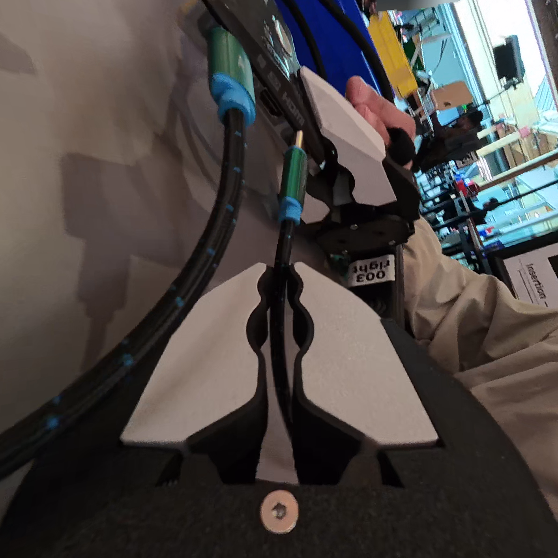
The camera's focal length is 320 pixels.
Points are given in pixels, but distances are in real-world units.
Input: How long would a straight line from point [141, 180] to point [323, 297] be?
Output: 13.3 cm.
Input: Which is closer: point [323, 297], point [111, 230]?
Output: Point [323, 297].
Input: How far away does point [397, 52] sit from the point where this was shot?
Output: 162.0 cm.
